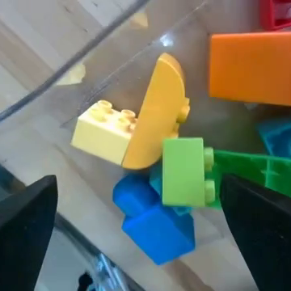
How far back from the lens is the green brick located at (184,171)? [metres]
0.126 metres
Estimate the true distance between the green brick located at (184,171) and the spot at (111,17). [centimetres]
10.1 centimetres
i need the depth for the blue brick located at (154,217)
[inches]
6.5 inches
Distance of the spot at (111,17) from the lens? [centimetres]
15.5 centimetres
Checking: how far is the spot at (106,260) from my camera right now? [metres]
0.233 metres
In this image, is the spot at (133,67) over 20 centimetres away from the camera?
No
